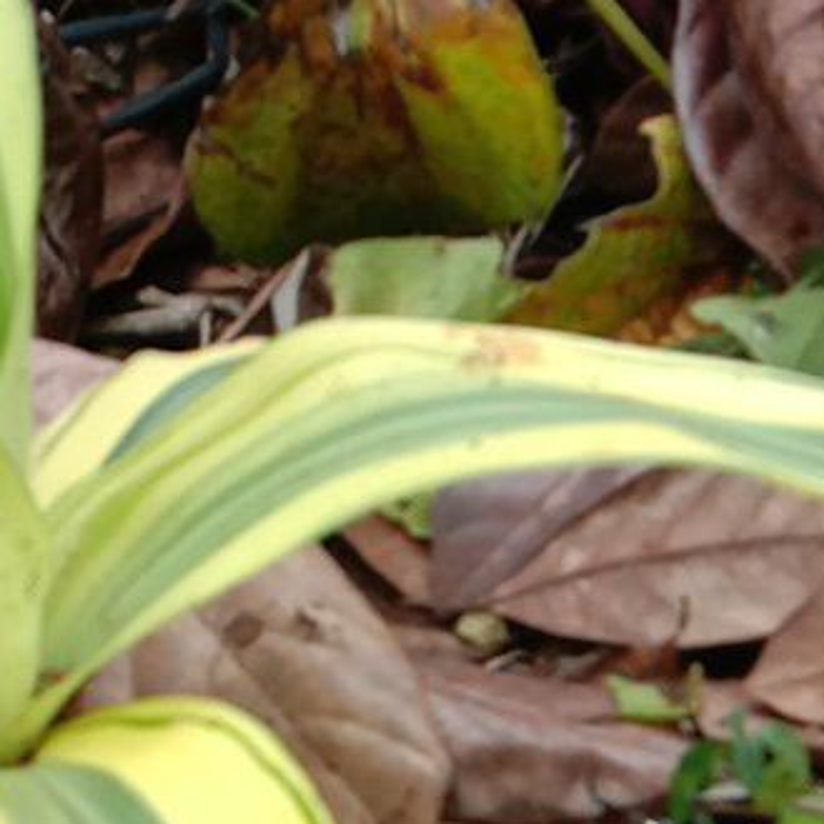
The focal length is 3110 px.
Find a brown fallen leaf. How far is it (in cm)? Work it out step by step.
Pixel: (314, 700)
Opposite edges: (206, 607), (442, 812)
Apparent span = √((442 − 206)² + (812 − 607)²) = 313 px
True span ≈ 5.9 cm
Depth = focal length × true span ÷ apparent span = 3110 × 5.9 ÷ 313 = 58.6 cm
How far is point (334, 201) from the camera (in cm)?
67.9
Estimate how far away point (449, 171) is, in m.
0.67
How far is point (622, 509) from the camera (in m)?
0.62
